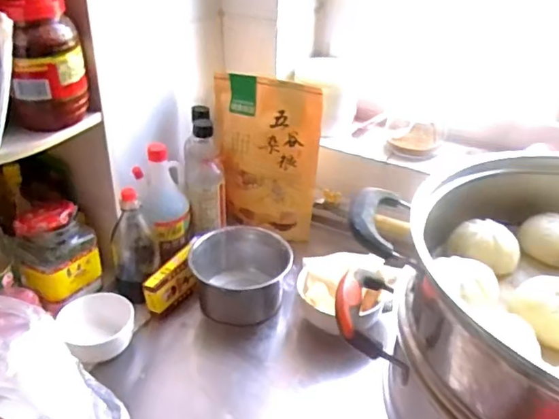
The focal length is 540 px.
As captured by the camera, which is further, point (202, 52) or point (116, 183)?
point (202, 52)

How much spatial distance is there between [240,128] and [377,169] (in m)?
0.40

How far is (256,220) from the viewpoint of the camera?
0.96m

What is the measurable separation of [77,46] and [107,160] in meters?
0.17

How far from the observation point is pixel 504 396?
39.7cm

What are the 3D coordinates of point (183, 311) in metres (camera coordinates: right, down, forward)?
(-0.155, 0.164, 0.865)

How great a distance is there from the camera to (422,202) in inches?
17.44

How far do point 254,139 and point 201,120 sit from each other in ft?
0.31

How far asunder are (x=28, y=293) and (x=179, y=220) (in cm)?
24.9

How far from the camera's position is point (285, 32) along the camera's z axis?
0.96 m

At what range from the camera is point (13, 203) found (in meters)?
0.83

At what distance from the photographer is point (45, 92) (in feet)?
2.09

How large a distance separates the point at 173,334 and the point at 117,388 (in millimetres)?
145

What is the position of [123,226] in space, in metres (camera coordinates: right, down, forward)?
(-0.236, 0.025, 0.812)

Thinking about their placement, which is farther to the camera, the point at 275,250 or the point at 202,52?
the point at 202,52

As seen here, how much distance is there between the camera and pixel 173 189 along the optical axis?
0.85 meters

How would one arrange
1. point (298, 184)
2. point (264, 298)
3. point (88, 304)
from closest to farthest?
1. point (88, 304)
2. point (264, 298)
3. point (298, 184)

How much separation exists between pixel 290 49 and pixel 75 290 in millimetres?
553

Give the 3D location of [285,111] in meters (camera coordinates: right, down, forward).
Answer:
(0.011, -0.161, 0.887)

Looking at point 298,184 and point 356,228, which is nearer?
point 356,228

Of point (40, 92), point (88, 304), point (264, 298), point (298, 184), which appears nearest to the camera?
point (40, 92)

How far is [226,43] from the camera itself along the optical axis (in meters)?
1.01

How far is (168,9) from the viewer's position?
826 mm
